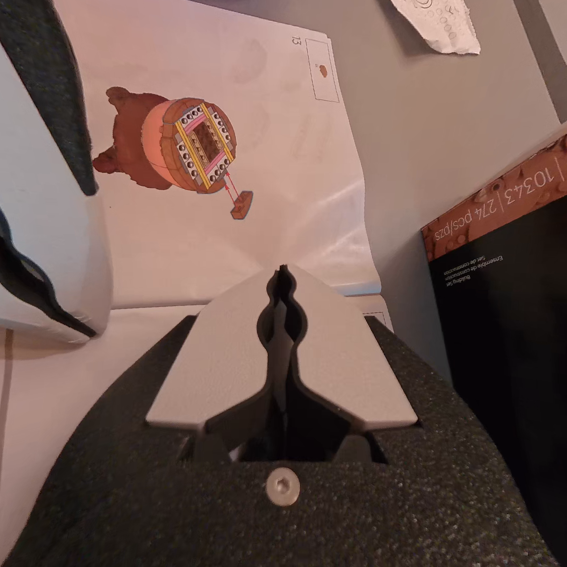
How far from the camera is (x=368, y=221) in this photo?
17.6 centimetres

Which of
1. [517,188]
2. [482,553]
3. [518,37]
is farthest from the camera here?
[518,37]

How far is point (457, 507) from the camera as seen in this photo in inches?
1.80

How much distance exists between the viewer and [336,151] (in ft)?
0.600

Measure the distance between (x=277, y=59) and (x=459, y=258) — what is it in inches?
6.82

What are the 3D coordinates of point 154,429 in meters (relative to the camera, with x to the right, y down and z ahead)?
(-0.029, 0.033, 0.062)

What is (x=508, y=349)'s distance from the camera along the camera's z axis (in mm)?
129

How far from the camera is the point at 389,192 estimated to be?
0.187m

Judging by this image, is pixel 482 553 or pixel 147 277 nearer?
pixel 482 553

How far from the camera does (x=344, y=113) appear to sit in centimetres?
19.6

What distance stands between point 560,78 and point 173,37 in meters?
0.382

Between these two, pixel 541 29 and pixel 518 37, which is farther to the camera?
pixel 541 29

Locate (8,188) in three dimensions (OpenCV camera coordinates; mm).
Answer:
(-74, -26, 77)

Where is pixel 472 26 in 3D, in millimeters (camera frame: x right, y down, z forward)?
(172, -233, 263)

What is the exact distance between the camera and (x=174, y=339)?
85 millimetres

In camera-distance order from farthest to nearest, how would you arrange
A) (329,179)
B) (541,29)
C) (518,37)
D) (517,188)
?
(541,29)
(518,37)
(329,179)
(517,188)

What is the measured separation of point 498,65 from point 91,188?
36.6 cm

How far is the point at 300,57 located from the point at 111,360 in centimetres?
22.1

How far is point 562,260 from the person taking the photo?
0.111 meters

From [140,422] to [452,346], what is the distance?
161 mm

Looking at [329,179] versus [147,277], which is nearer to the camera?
[147,277]

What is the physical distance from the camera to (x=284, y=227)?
0.157 meters
